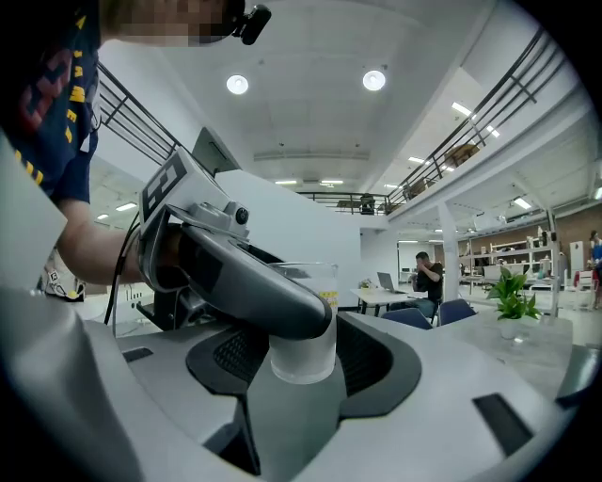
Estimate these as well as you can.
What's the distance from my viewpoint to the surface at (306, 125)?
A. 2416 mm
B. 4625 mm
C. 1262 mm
B. 4625 mm
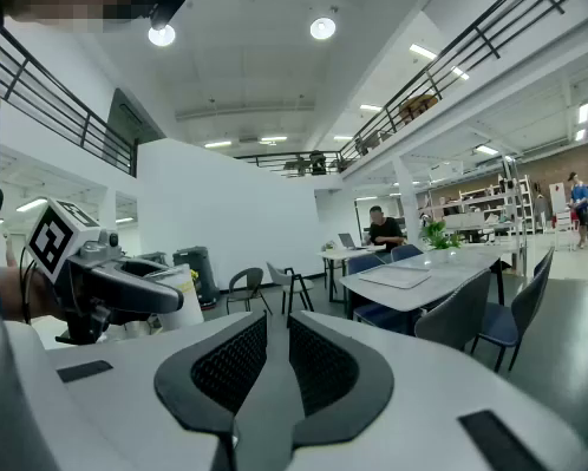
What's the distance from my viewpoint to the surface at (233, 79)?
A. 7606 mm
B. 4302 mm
B. 4302 mm
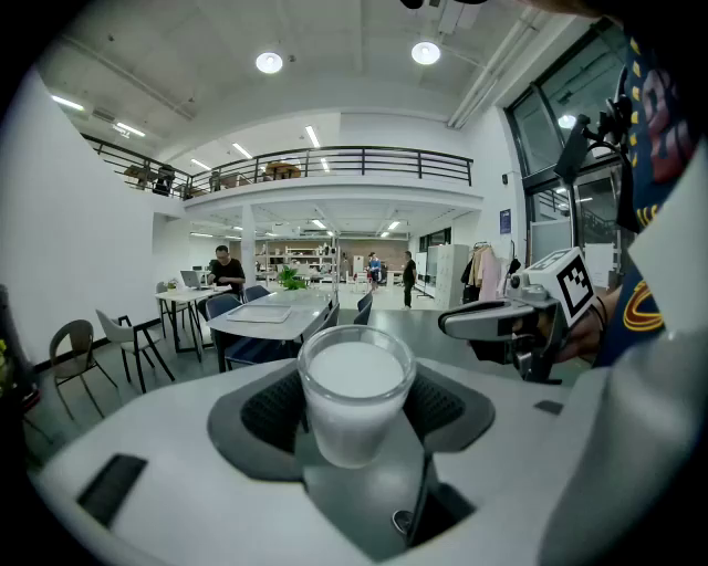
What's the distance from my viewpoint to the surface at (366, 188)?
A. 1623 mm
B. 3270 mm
B. 3270 mm
